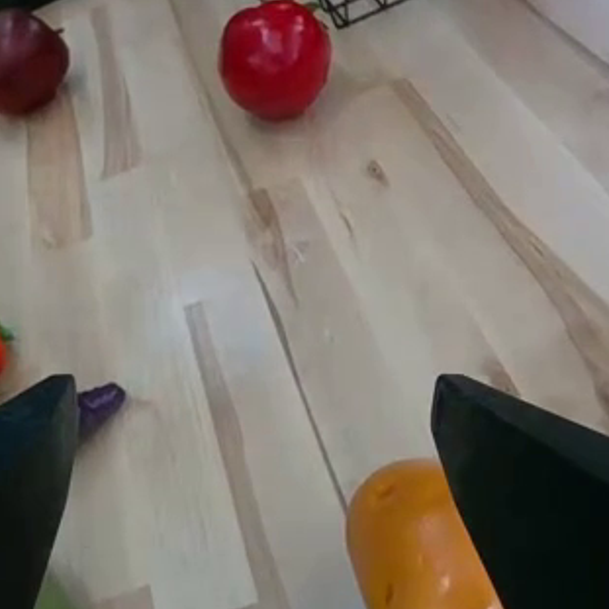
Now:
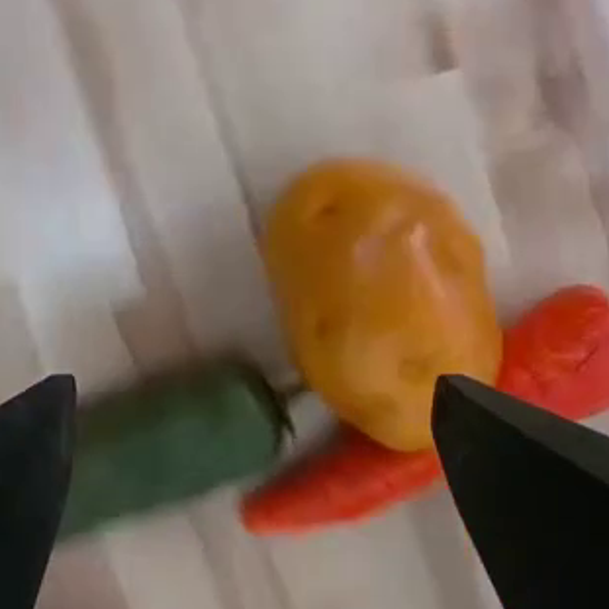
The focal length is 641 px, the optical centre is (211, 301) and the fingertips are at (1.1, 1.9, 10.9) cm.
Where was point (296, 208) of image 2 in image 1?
[364, 496]
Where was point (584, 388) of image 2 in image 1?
out of view
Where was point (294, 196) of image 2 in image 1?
[365, 488]
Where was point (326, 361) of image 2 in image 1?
out of view
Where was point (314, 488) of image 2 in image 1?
out of view
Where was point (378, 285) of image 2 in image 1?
[429, 549]
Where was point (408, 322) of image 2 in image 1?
[459, 578]
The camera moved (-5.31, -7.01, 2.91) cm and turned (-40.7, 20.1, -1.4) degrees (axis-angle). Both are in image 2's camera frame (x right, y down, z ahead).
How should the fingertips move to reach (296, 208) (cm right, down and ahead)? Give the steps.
Same point in image 1: (364, 496)
Lens distortion: small
With the camera's turn undone = (364, 496) rotated by (40.7, -20.1, 1.4) degrees = (129, 15)
Disparity in y = 15 − 208 = -193 px
Pixels from centre = 15 − 301 = -286 px
Depth = (focal length × move down − pixels from centre × move ahead) / disparity = (641 × (-7.01) − (-286) × 2.91) / (-193) = (-4493.41 − (-832.26)) / (-193) = -3661.15 / (-193) = 19.0 cm
Right of the camera = (x − centre x) × depth / focal length = (296 − 211) × 19.0 / 641 = 2.5 cm
Down from the camera = (y − centre y) × depth / focal length = (208 − 301) × 19.0 / 641 = -2.8 cm
From the fingertips = (right, down, depth) − fingertips = (2.5, -2.8, 19.0) − (1.1, 1.9, 10.9) = (1.4, -4.7, 8.1) cm
Between the fingers? no
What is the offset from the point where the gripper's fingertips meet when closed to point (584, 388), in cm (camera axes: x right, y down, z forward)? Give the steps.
Same point in image 1: out of view, so can't triangulate
Depth ≈ 20.1 cm
Right of the camera = (x − centre x) × depth / focal length = (584 − 211) × 20.1 / 641 = 11.7 cm
Down from the camera = (y − centre y) × depth / focal length = (388 − 301) × 20.1 / 641 = 2.7 cm
From the fingertips = (right, down, depth) − fingertips = (11.7, 2.7, 20.1) − (1.1, 1.9, 10.9) = (10.6, 0.8, 9.2) cm
Between the fingers? no
